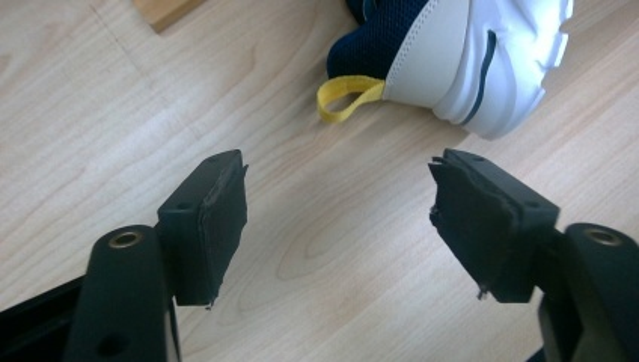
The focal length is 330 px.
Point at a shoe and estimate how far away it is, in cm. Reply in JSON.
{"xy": [455, 56], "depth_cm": 14.9}
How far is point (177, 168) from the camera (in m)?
0.206
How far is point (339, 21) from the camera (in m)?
0.221
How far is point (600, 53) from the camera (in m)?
0.223
